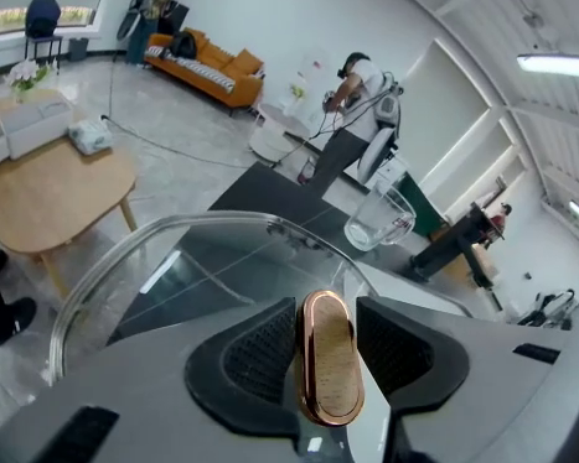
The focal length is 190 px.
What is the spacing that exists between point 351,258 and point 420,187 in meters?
3.492

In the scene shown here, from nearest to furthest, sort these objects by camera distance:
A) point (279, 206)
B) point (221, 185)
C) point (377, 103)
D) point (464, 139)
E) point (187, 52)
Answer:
point (279, 206) → point (377, 103) → point (221, 185) → point (187, 52) → point (464, 139)

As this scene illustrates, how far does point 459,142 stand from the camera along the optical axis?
2144 mm

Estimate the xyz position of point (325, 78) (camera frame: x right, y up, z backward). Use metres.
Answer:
(0.418, 2.062, -2.025)

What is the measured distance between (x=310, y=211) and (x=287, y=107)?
1877 millimetres

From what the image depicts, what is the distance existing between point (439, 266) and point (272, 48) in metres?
3.054

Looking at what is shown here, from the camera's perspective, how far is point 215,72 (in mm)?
1893

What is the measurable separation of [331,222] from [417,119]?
119.88 inches

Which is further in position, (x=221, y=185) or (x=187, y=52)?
(x=187, y=52)

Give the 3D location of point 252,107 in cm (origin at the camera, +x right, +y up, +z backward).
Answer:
(-61.8, 183.8, -248.5)

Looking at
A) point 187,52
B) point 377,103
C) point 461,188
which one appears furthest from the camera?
point 461,188

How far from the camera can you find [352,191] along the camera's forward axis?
98.53 inches

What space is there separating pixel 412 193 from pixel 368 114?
1.964m

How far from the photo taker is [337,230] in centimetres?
31.6

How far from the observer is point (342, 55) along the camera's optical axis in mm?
1777

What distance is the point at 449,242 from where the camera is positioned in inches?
11.09

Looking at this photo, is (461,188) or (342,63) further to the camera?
(461,188)

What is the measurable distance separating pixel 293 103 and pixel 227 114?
3.148 feet

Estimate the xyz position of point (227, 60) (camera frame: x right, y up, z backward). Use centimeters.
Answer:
(-95.9, 229.1, -196.6)

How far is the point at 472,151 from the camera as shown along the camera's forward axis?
7.071 ft

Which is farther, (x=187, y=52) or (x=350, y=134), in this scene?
(x=187, y=52)

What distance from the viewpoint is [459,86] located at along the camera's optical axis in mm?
1591

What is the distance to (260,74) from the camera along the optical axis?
2.139m
